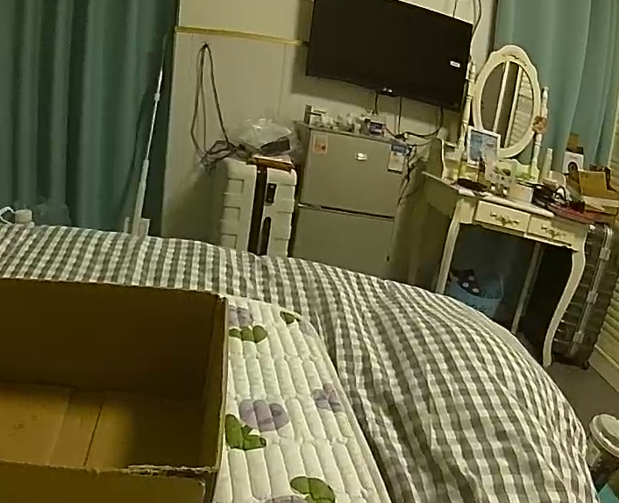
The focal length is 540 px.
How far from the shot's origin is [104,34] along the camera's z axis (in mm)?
2145

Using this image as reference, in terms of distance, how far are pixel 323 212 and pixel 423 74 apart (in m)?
0.85

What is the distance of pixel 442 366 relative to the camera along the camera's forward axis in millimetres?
530

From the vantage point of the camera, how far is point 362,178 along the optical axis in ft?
6.92

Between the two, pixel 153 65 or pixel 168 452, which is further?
pixel 153 65

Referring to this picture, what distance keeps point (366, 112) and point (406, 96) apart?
200mm

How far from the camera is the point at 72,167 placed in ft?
7.39

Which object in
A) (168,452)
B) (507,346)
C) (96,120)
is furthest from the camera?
(96,120)

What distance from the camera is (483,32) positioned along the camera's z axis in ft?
7.79

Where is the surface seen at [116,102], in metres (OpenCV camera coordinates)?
(-0.812, -0.692, 2.244)

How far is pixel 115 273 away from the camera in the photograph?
2.102 feet

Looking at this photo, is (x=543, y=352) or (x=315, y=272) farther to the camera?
(x=543, y=352)

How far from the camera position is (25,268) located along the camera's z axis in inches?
24.08

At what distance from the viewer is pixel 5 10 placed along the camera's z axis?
1.99m

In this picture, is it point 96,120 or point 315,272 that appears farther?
point 96,120

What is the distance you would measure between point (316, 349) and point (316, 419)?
118mm

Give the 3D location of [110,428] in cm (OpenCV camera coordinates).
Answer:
(-16.0, 14.4, 40.1)

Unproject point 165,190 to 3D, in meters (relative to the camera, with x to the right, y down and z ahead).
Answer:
(-0.626, -0.279, 2.339)

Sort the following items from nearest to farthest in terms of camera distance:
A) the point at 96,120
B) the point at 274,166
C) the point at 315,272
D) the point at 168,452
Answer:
the point at 168,452
the point at 315,272
the point at 274,166
the point at 96,120

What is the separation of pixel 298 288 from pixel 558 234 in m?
1.89

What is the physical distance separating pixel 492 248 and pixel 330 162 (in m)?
0.97

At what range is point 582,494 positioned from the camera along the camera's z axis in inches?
15.15

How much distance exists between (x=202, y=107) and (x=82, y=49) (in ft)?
1.92
